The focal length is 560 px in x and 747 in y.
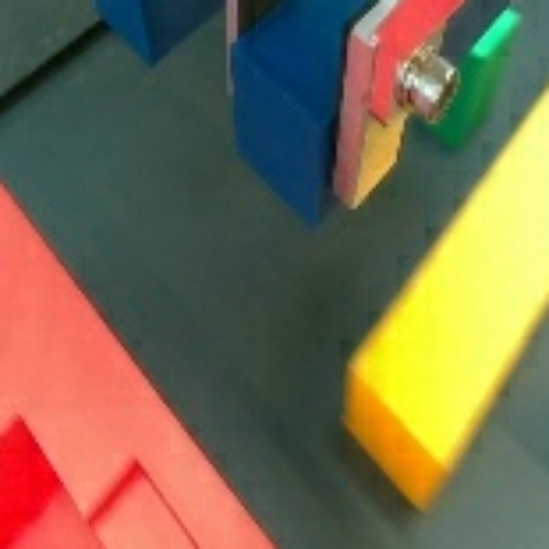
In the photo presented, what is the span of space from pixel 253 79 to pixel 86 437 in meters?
0.087

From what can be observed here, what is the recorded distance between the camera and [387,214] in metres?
0.254

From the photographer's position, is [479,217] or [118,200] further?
[118,200]

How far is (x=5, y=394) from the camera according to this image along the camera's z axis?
0.161 metres

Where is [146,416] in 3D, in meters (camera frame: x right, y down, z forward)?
(-0.036, 0.030, 0.158)

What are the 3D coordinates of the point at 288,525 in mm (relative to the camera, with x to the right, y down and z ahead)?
(5, 66, 199)

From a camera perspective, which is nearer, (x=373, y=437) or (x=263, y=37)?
(x=263, y=37)

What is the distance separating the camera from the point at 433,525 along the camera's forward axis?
0.199m

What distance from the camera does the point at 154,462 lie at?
0.153 m

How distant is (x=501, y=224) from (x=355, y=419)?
3.00 inches

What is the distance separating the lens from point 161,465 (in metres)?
0.152

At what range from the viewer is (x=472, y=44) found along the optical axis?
17.6 centimetres

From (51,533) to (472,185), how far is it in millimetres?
207

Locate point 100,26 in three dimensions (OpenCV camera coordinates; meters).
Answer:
(-0.099, -0.106, 0.310)

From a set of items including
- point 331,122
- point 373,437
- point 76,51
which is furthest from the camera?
point 76,51

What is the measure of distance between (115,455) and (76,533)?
52 millimetres

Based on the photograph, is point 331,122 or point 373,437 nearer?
point 331,122

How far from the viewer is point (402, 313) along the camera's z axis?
190 mm

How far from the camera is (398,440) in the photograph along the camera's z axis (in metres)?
0.183

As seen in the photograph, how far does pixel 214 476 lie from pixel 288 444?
0.063 m

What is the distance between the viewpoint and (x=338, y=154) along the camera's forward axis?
134mm

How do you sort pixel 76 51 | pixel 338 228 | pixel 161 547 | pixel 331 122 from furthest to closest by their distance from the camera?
1. pixel 76 51
2. pixel 338 228
3. pixel 161 547
4. pixel 331 122

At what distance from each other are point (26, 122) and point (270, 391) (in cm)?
16.7
